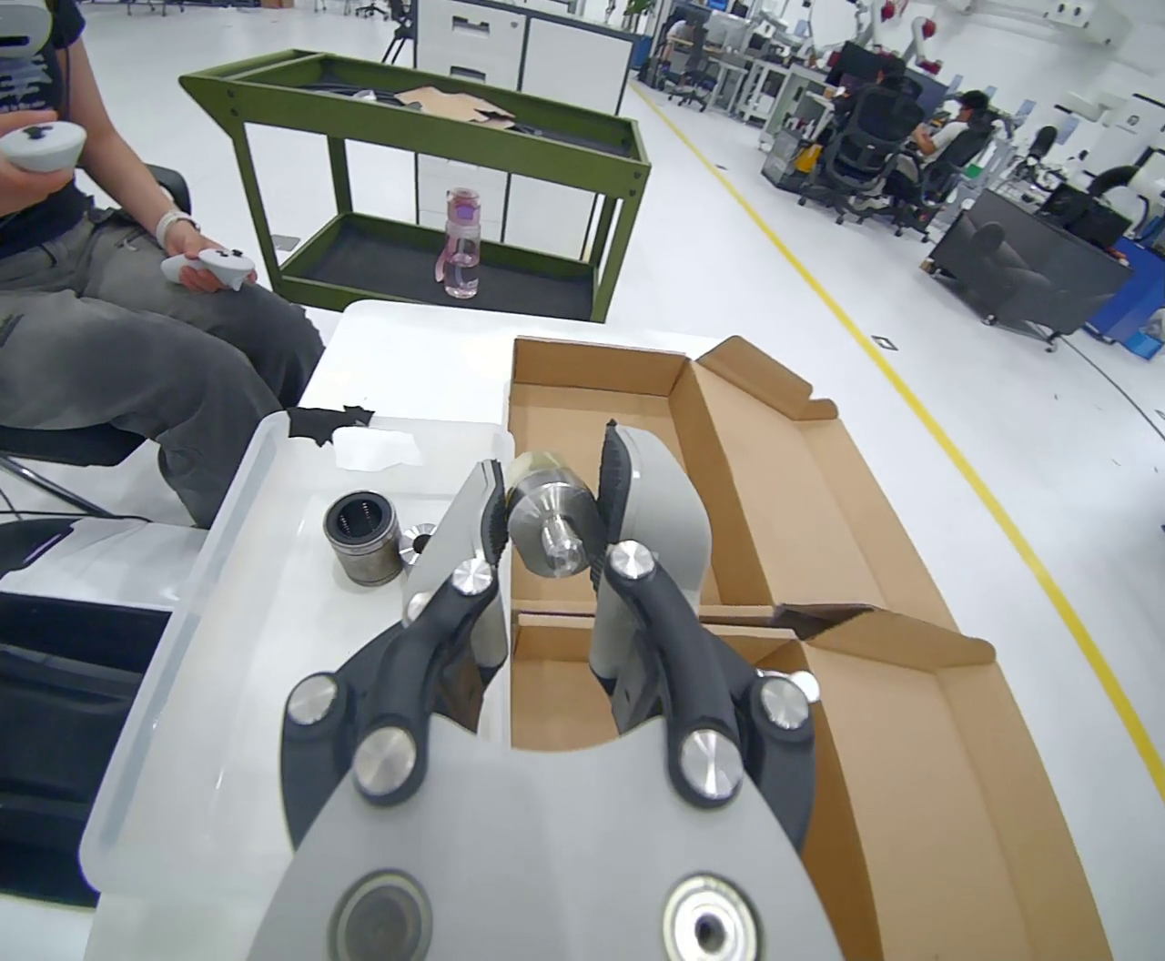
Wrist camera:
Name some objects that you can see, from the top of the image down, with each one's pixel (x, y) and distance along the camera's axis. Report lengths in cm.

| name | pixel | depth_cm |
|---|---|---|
| white cabinet | [573, 60] | 135.4 |
| black office chair | [695, 84] | 475.3 |
| black office chair | [858, 159] | 301.0 |
| black office chair | [915, 208] | 336.3 |
| green utility cart | [354, 257] | 101.4 |
| pink water bottle | [457, 267] | 95.4 |
| translucent plastic bin | [187, 807] | 25.8 |
| brown cardboard box | [938, 829] | 28.0 |

